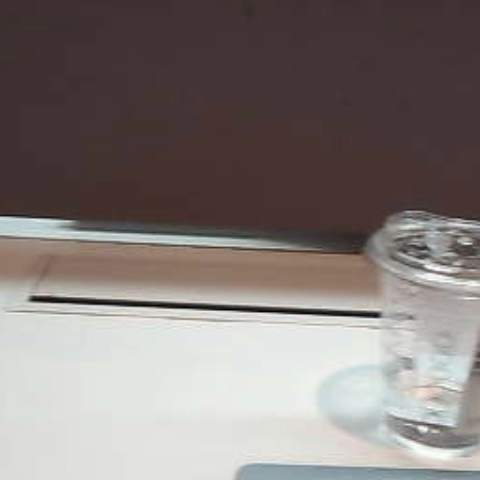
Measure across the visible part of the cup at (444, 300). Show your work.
Real size: about 11.9 cm
Edges: (390, 428), (478, 222)
Apparent size = sqrt((478 - 390)^2 + (428 - 222)^2) = 224 px
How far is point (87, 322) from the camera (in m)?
0.582
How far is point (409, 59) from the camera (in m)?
0.656
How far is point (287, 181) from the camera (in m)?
0.706
